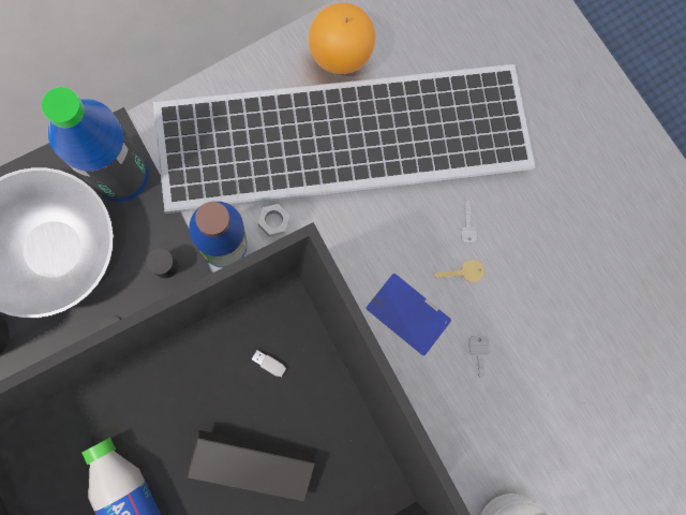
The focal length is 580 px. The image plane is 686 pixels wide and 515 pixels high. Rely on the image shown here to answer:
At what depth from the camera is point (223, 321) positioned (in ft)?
2.103

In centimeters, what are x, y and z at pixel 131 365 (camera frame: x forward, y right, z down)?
(62.1, -23.1, 11.8)

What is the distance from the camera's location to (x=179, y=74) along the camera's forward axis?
1.290 m

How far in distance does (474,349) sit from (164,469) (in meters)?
0.366

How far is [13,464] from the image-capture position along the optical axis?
1.937 feet

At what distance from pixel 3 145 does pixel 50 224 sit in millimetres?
644

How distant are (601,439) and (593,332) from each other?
0.395 feet

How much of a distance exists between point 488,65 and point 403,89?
0.119 meters

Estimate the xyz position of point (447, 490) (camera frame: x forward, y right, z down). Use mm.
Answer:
(432, 76, 171)

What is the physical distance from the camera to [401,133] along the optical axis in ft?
2.242

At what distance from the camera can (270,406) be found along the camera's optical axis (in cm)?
63.4

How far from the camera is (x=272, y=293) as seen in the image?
0.653 meters

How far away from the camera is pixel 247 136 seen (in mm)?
662

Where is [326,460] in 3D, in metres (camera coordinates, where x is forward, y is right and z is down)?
(0.633, -0.019, 0.221)

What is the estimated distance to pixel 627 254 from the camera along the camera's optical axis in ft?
2.355

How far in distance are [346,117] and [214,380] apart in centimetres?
33.5

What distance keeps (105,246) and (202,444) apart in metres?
0.233

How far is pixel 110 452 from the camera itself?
0.575m
